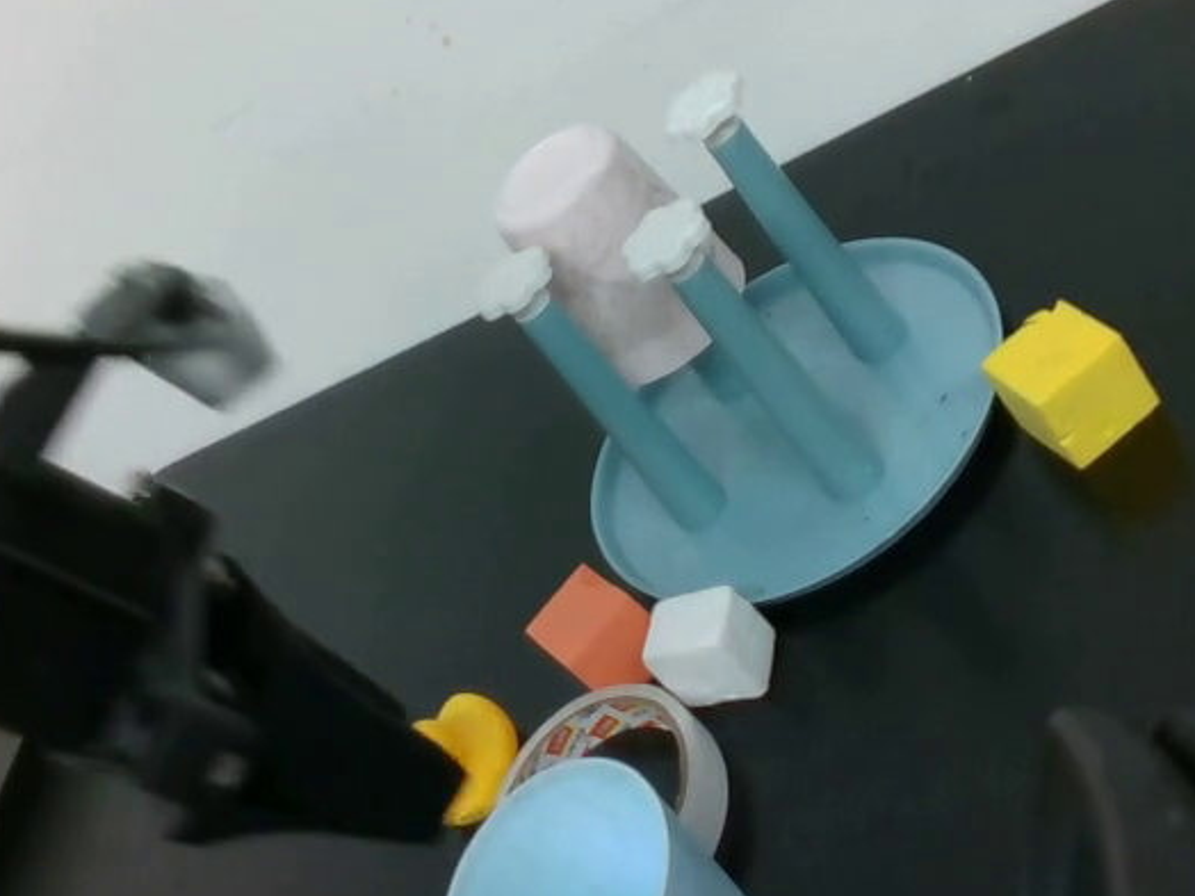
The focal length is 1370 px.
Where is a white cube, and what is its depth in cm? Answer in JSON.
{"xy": [708, 644], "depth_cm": 38.7}
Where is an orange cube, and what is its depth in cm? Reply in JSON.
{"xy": [589, 625], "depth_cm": 42.7}
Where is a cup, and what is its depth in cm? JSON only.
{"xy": [589, 878], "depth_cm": 33.5}
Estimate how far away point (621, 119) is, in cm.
58.2
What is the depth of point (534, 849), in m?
0.339
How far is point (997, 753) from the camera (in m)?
0.342
